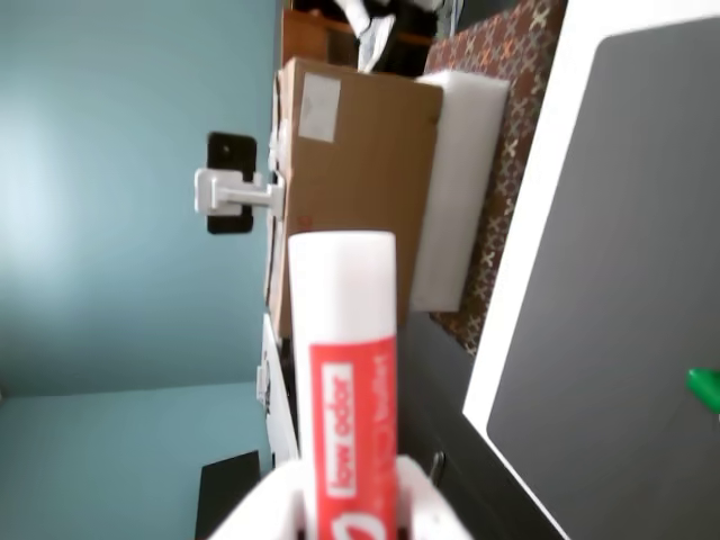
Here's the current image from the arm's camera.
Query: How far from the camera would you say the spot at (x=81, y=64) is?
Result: about 1.68 meters
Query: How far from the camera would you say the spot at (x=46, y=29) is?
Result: about 1.60 meters
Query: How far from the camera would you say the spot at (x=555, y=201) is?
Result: about 0.37 meters
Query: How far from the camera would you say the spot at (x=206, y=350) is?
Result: about 2.24 meters
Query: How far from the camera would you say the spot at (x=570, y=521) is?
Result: about 0.35 meters
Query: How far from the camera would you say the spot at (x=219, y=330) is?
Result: about 2.23 meters
